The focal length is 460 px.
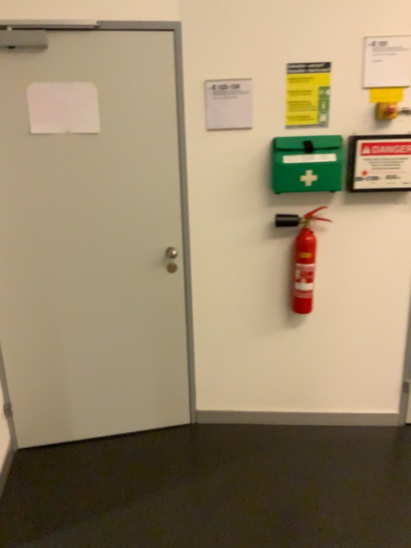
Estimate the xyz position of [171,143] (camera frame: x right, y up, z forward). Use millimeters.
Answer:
(-159, 593, 2199)

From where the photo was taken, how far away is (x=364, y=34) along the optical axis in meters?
2.01

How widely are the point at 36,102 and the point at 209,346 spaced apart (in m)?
1.48

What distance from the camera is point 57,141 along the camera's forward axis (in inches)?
85.1

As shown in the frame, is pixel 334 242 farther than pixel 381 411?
No

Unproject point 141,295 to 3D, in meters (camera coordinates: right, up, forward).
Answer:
(-0.33, -0.14, 2.40)

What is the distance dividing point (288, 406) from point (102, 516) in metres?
1.13

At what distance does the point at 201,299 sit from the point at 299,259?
1.86 feet

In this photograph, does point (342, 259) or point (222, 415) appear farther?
point (222, 415)

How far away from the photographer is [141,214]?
2.28 m

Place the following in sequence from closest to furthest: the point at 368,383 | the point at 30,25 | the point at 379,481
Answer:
1. the point at 30,25
2. the point at 379,481
3. the point at 368,383

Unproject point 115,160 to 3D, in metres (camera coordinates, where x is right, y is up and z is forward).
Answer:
(-0.42, 0.51, 2.20)

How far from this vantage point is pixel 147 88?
2.13m

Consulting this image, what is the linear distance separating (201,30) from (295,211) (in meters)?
0.93

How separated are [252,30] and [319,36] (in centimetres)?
29

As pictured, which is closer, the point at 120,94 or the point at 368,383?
the point at 120,94

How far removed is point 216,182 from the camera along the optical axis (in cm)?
226

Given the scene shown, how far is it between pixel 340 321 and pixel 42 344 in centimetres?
157

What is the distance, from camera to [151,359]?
2.51m

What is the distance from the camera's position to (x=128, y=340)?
8.09 ft

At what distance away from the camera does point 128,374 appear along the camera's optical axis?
8.26 feet

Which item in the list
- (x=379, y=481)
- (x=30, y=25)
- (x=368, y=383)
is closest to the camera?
(x=30, y=25)

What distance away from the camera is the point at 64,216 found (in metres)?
2.24
